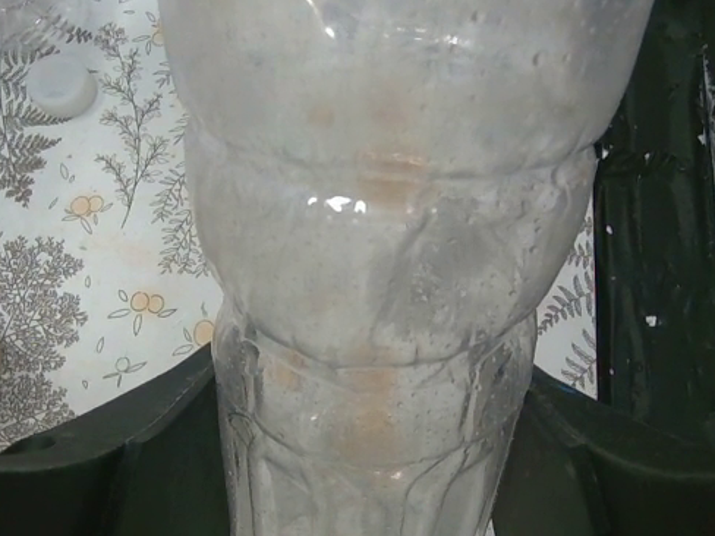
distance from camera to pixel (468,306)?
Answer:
2.6 in
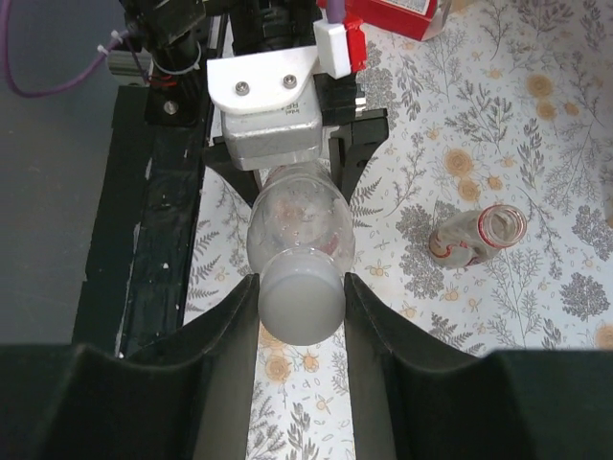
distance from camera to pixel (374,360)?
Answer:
3.1 in
